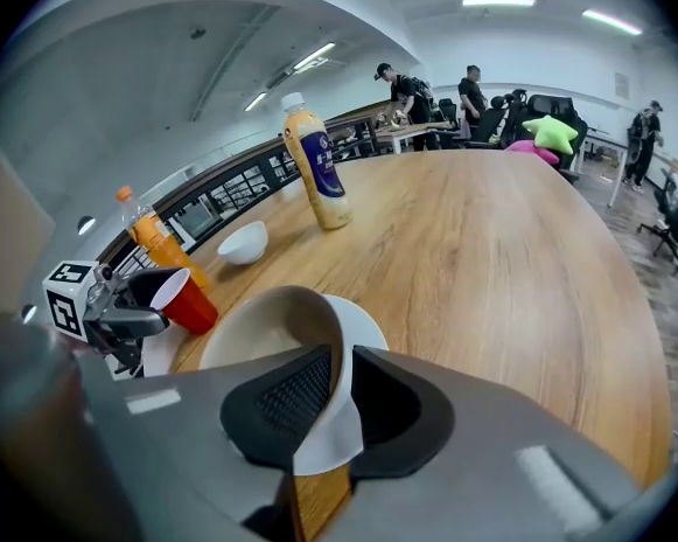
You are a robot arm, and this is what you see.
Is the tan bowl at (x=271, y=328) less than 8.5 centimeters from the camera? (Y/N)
N.

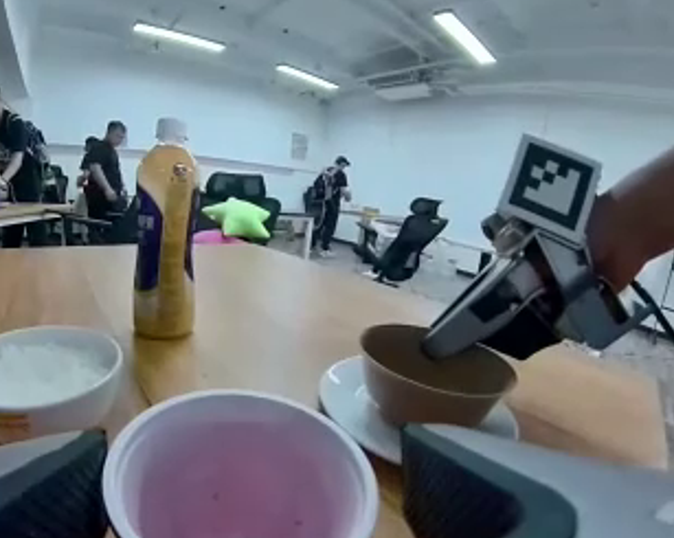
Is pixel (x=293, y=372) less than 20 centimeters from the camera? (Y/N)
N.

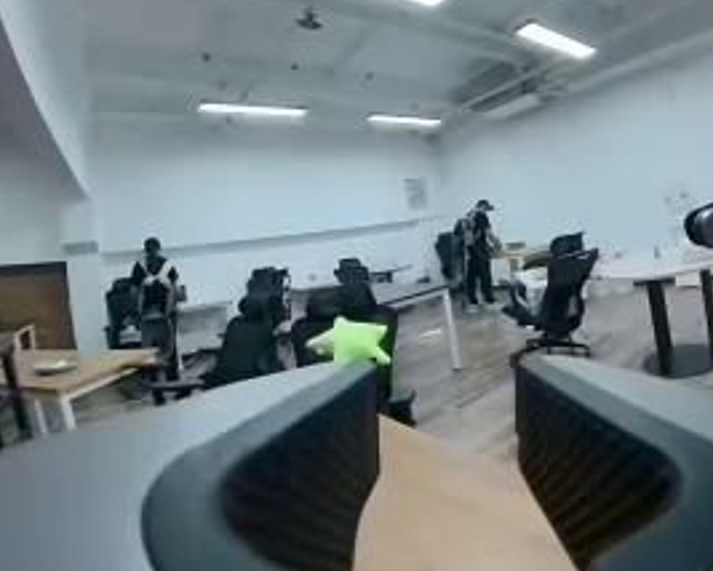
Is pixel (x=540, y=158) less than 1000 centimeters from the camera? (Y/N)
Y.

